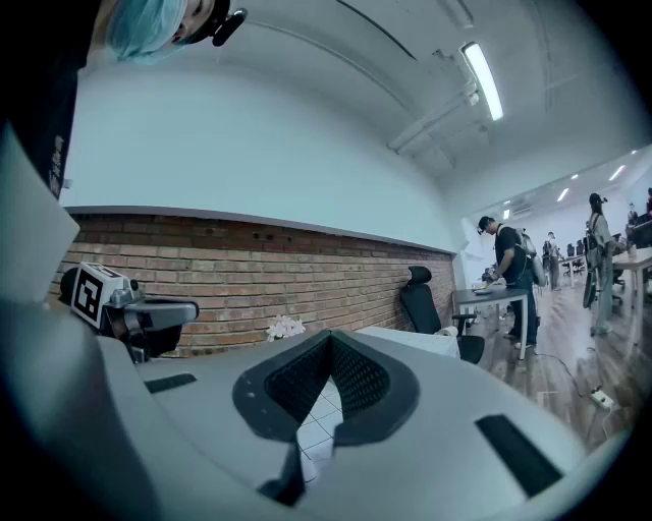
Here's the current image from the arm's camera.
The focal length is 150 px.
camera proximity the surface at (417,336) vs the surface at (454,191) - The surface at (417,336)
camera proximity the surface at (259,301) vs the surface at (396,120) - The surface at (259,301)
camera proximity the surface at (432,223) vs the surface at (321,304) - The surface at (321,304)
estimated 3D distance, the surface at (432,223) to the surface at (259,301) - 2240 mm
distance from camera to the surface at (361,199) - 1130 mm
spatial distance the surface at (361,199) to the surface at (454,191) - 2640 mm
